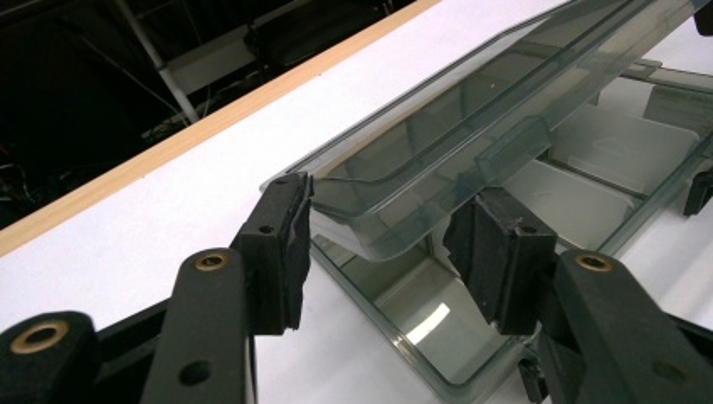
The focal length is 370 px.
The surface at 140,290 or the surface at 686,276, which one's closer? surface at 686,276
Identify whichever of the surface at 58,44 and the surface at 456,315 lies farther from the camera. surface at 58,44
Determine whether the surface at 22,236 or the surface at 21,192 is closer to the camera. surface at 22,236
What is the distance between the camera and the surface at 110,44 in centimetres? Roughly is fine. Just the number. 143
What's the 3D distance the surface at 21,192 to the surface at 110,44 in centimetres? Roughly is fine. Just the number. 68
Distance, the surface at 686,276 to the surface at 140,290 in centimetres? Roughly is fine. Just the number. 29
